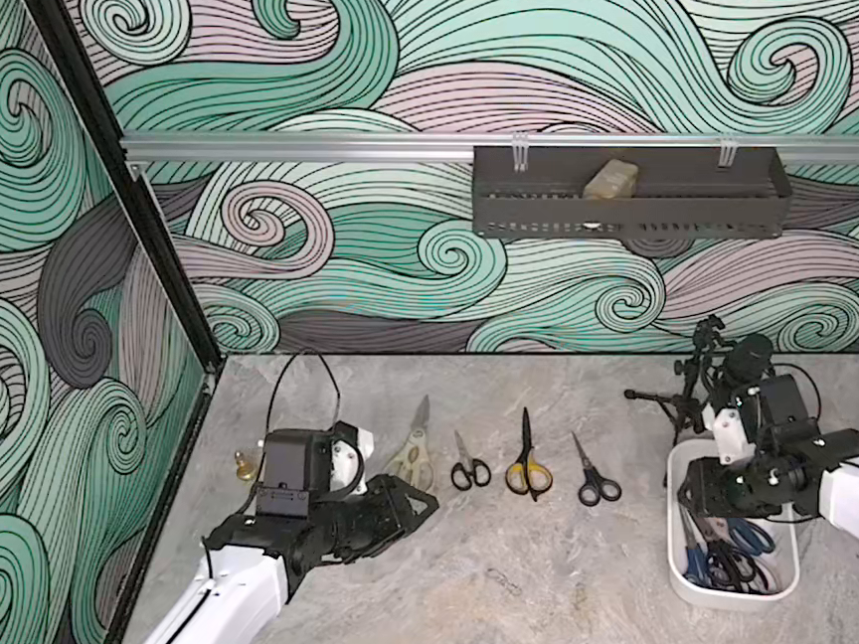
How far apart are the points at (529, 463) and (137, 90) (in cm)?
72.3
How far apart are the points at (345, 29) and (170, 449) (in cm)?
68.8
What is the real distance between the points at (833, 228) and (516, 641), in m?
0.76
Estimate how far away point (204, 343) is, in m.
1.22
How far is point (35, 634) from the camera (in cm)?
83.3
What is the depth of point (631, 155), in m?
0.97
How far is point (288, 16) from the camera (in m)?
0.86
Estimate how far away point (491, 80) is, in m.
0.91
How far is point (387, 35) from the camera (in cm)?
87.9
